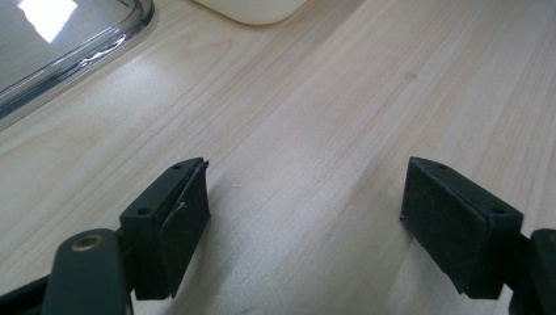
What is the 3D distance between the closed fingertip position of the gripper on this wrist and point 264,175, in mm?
15

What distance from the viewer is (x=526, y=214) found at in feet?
0.35

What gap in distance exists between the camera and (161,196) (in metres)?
0.07

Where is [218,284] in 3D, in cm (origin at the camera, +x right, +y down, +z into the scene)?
(-2.0, 4.2, 9.4)

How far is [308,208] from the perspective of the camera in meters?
0.11

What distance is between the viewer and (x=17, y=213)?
105mm

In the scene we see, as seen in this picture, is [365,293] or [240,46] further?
[240,46]

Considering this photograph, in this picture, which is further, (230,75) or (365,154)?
(230,75)

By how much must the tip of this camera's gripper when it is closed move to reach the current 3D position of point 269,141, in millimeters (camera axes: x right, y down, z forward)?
(-13, -15, 8)

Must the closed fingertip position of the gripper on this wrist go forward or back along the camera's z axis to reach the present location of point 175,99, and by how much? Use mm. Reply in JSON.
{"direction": "forward", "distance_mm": 19}

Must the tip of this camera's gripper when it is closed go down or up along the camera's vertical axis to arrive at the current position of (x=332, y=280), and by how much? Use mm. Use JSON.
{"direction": "down", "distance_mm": 34}

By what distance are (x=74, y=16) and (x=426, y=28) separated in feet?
0.65

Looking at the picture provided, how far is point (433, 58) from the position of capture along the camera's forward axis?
0.488 feet

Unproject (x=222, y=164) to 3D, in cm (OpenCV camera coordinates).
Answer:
(-2.3, 0.3, 11.6)

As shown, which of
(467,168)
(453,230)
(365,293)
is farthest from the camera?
(467,168)

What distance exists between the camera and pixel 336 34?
0.513ft

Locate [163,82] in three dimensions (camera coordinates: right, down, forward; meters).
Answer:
(-0.056, -0.037, 0.138)

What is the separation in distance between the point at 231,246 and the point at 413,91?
0.11 m

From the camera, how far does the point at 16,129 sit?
12.3cm

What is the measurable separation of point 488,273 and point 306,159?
71 mm

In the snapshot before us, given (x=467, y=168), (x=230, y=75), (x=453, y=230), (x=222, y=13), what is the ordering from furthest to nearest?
(x=222, y=13) > (x=230, y=75) > (x=467, y=168) > (x=453, y=230)

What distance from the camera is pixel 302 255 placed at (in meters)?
0.10

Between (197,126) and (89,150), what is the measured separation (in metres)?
0.04

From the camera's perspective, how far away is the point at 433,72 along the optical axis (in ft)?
0.47

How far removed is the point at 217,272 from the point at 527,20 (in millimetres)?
216

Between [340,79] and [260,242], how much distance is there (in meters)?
0.09
